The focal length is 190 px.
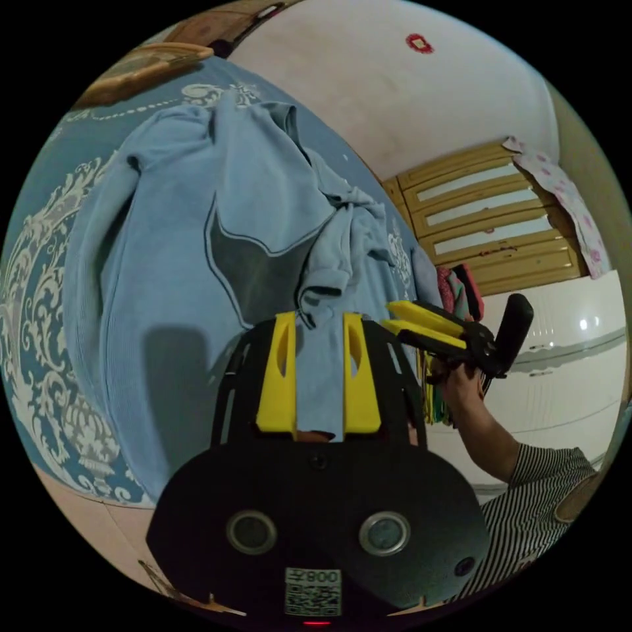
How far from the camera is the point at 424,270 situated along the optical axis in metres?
0.72

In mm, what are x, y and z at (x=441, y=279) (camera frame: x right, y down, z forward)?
(737, -248, 941)

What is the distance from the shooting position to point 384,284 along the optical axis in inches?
17.57

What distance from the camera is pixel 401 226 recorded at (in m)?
0.71

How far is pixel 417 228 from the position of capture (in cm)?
157.9

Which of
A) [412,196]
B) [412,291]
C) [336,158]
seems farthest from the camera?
[412,196]

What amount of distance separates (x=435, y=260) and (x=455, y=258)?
188 mm

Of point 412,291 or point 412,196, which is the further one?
point 412,196

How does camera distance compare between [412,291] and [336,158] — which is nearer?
[336,158]

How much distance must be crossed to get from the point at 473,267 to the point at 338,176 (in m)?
1.51

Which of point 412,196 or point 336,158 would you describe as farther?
point 412,196

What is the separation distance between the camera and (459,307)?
35.91 inches

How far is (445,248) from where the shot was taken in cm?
138.1

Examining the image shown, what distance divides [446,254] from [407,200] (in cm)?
80.1

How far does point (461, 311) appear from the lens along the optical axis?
91.6cm

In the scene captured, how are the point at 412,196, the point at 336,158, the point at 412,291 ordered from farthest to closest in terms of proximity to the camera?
the point at 412,196, the point at 412,291, the point at 336,158

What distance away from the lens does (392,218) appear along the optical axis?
62.5 cm

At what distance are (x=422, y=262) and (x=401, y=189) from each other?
1.65 metres

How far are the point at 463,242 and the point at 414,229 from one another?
52.6 cm

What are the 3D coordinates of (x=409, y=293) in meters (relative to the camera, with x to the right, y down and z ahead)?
(0.342, -0.103, 0.631)

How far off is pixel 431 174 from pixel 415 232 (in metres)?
0.78

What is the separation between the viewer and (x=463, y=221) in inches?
48.93

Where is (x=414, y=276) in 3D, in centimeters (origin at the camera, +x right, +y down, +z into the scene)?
(40.0, -18.3, 69.0)
